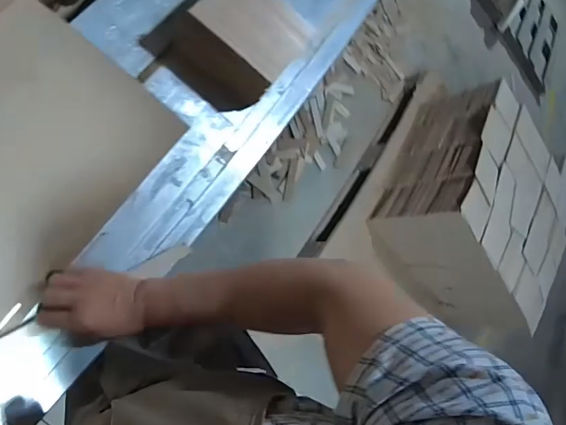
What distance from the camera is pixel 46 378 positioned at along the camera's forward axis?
1.656ft

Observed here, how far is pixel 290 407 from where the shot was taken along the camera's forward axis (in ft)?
1.172

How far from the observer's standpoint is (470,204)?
125.1 centimetres

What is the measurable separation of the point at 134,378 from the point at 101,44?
49.1 centimetres

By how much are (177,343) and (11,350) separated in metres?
0.295

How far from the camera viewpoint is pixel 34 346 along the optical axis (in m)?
0.502

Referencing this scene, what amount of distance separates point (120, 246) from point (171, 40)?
328mm

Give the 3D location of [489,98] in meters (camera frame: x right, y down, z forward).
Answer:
(0.869, -0.428, 1.539)

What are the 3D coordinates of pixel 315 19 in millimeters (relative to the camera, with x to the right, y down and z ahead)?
(82, -367, 772)

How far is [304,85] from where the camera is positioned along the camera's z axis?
74.1cm

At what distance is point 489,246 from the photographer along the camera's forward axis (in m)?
1.277

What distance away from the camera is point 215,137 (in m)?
0.653

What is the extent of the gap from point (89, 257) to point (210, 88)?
0.318 m

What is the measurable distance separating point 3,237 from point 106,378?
246 millimetres

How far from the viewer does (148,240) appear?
1.923 ft

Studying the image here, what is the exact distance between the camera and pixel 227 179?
650 mm

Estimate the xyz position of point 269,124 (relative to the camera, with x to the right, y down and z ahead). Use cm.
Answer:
(-1.9, -14.4, 69.2)
